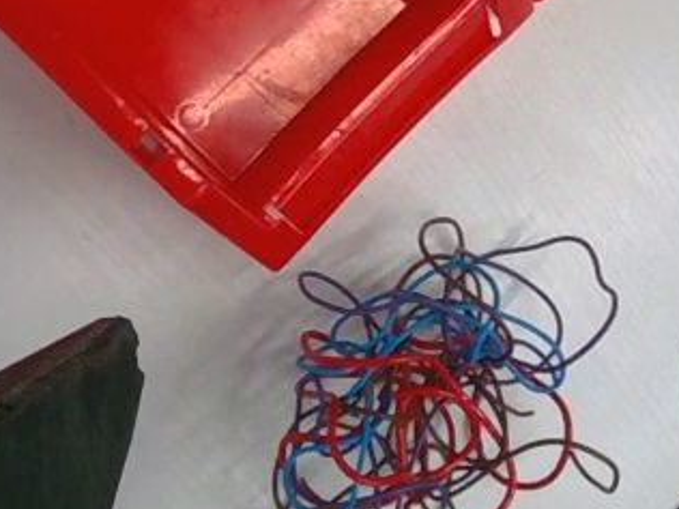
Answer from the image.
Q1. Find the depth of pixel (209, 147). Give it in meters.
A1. Maybe 0.31 meters.

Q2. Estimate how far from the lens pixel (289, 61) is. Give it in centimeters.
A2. The camera is 31 centimeters from pixel (289, 61).

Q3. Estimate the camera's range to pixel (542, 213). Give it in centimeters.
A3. It's about 34 centimeters away.

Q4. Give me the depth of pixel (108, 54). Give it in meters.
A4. It's about 0.30 meters away.

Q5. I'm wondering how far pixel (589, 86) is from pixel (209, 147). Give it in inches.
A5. Roughly 5 inches.

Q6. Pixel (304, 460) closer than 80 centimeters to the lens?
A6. Yes

